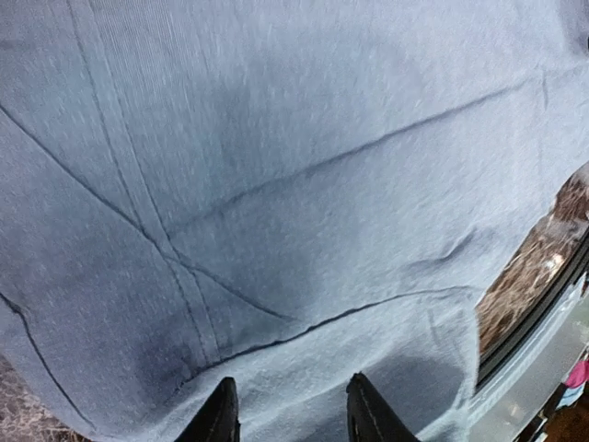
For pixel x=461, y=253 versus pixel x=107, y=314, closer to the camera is pixel x=107, y=314.
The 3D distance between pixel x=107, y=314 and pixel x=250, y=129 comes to 0.075 m.
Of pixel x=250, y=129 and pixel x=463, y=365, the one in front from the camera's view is pixel x=250, y=129.
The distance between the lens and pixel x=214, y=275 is 0.100 m.
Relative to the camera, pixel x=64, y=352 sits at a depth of 0.086 m.
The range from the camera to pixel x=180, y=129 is 0.084 m.
